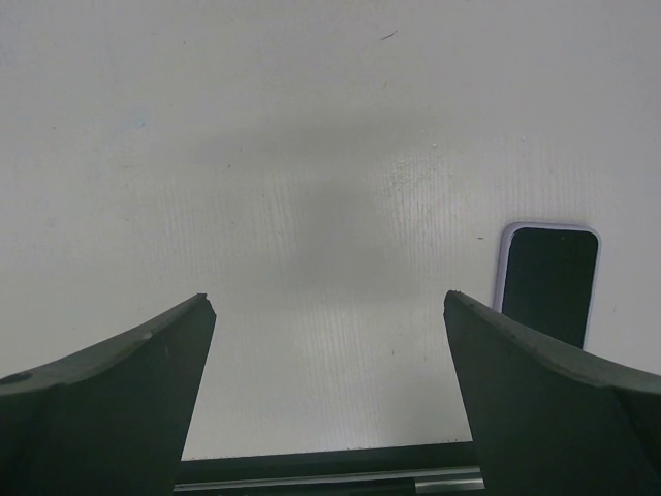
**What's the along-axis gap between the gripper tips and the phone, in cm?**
11.2 centimeters

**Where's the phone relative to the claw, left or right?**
right

